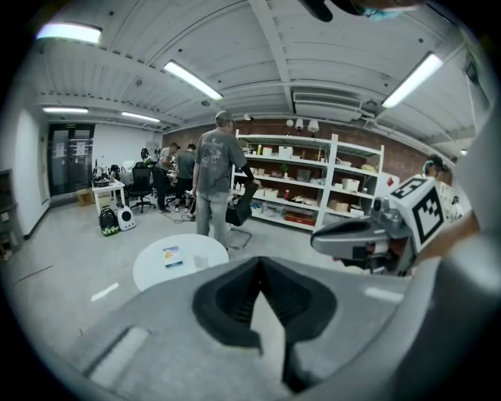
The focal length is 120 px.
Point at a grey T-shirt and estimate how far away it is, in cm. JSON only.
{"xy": [220, 150], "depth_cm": 107.8}
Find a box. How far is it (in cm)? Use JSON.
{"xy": [348, 184], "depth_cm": 197.2}
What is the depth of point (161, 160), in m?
2.264
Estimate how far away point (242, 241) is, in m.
1.935
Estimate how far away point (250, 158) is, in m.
2.772
